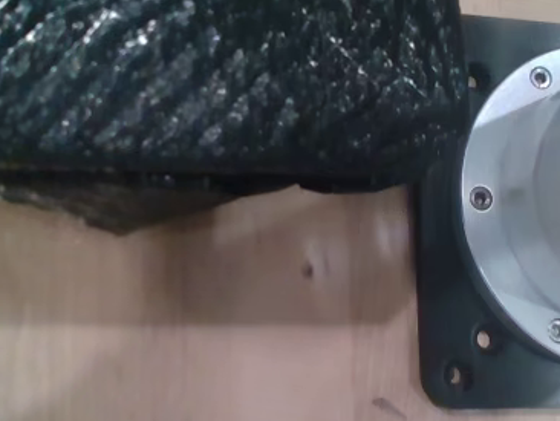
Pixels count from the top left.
Measure the straight-line distance from the point at column 355, row 0 to the mat @ column 121, row 6. I need it in cm.
5.9 cm
Measure the straight-line distance from the black plate @ column 449, row 314 to the point at column 346, row 238. I need it in cm.
4.5 cm
Measure the straight-line distance from the point at column 136, row 320 to the point at column 224, row 326. I need it in cm.
2.9 cm
